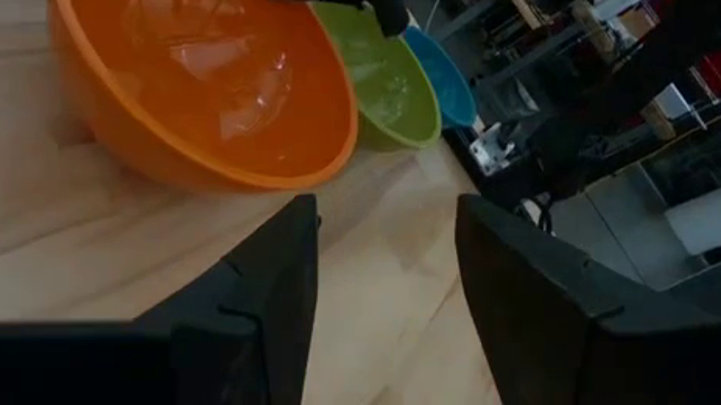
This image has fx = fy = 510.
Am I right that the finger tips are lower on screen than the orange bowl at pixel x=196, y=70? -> yes
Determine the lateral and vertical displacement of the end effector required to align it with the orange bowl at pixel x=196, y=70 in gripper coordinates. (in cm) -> left by 12.6 centimeters and down by 3.3 centimeters
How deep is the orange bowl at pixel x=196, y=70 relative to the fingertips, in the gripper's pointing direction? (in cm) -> 27.7 centimeters
